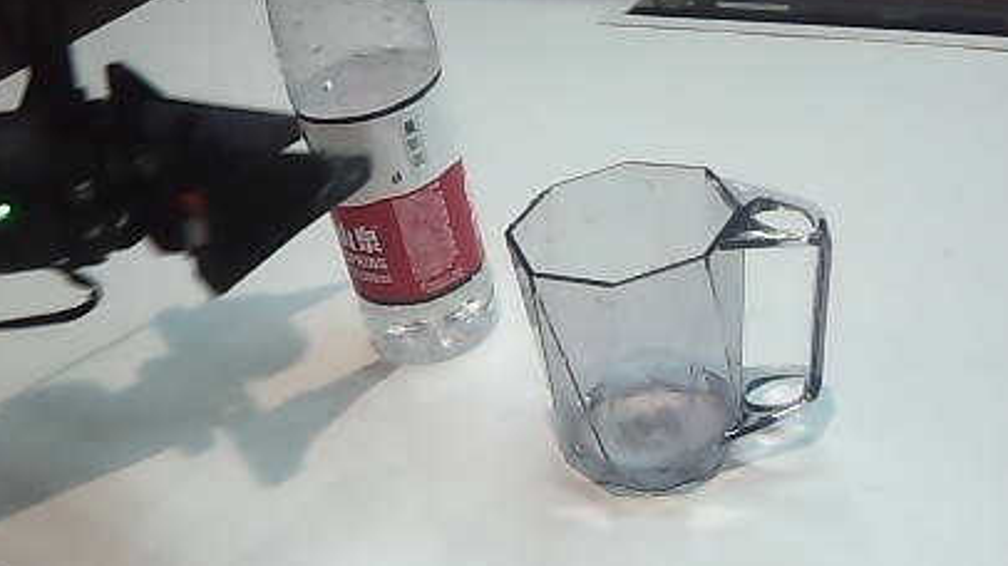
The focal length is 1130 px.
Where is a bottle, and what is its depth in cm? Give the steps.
Location: (351, 18)
Endpoints: (295, 108), (438, 69)
Size in pixels = √((438 - 295)² + (108 - 69)²) = 148 px
True size ≈ 6.0 cm
Depth = focal length · true size / size in pixels = 1130 · 6.0 / 148 = 45.8 cm
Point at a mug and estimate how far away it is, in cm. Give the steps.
Location: (626, 251)
Endpoints: (649, 164), (724, 455)
Size in pixels = √((724 - 649)² + (455 - 164)²) = 301 px
True size ≈ 11.1 cm
Depth = focal length · true size / size in pixels = 1130 · 11.1 / 301 = 41.7 cm
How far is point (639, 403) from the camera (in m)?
0.396
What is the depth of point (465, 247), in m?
0.501
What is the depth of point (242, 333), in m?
0.583
